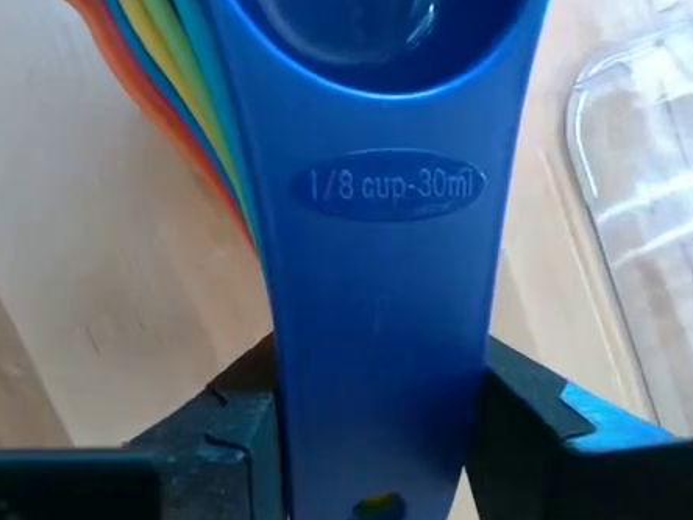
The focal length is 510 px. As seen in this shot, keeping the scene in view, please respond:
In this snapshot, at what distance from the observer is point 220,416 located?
0.065 metres

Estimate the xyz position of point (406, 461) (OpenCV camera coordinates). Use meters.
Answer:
(0.010, 0.033, 0.085)

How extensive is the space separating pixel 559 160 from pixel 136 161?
0.126 meters

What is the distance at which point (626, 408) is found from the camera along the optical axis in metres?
0.172

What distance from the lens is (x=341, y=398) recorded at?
0.077m

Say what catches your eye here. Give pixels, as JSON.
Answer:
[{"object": "blue cup", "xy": [380, 5]}]

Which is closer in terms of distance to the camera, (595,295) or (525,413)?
(525,413)

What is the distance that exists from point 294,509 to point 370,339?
0.034 metres

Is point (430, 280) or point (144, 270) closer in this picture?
point (430, 280)

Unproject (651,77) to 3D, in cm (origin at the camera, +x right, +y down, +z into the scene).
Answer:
(9.9, -5.9, 16.7)

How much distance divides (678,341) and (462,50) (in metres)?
0.155

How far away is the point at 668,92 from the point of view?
0.168m

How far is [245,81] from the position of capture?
0.059 m

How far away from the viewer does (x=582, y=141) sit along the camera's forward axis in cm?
16.2

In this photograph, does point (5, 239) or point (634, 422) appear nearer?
point (634, 422)

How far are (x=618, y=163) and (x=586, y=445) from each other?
0.133 metres

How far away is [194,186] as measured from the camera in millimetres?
135

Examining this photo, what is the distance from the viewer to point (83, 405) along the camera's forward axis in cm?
13.2
